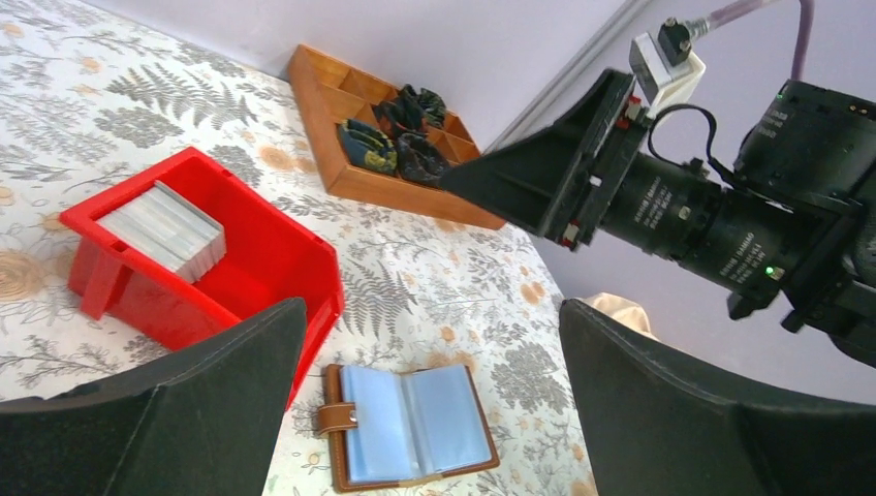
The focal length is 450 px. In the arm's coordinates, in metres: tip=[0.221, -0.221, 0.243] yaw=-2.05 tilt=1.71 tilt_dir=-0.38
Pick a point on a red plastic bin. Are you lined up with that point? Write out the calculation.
Red plastic bin: pixel (278, 266)
Spot straight below the gripper: below the picture
Offset right in the picture ≈ -0.021 m
Offset up in the picture ≈ 0.185 m
Picture right, in the arm's axes = (cos(yaw), sin(yaw)) = (cos(-2.05), sin(-2.05)) = (-0.461, -0.887)
Picture up, in the arm's axes = (-sin(yaw), cos(yaw)) = (0.887, -0.461)
Move = offset right × picture right + offset up × picture up = -0.021 × (-0.461, -0.887) + 0.185 × (0.887, -0.461) = (0.174, -0.067) m
New position = tip + move = (0.221, -0.221) + (0.174, -0.067) = (0.395, -0.288) m
Distance to move = √(0.174² + (-0.067)²) = 0.186 m
Lined up (within 0.02 m)? 0.186 ≥ 0.02, so no
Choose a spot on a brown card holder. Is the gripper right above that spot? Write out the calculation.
Brown card holder: pixel (336, 417)
Spot straight below the gripper: below the picture
Offset right in the picture ≈ 0.066 m
Offset up in the picture ≈ 0.081 m
Picture right, in the arm's axes = (cos(yaw), sin(yaw)) = (cos(-2.05), sin(-2.05)) = (-0.461, -0.887)
Picture up, in the arm's axes = (-sin(yaw), cos(yaw)) = (0.887, -0.461)
Move = offset right × picture right + offset up × picture up = 0.066 × (-0.461, -0.887) + 0.081 × (0.887, -0.461) = (0.041, -0.096) m
New position = tip + move = (0.221, -0.221) + (0.041, -0.096) = (0.262, -0.317) m
Distance to move = √(0.041² + (-0.096)²) = 0.104 m
Lined up (within 0.02 m)? 0.104 ≥ 0.02, so no
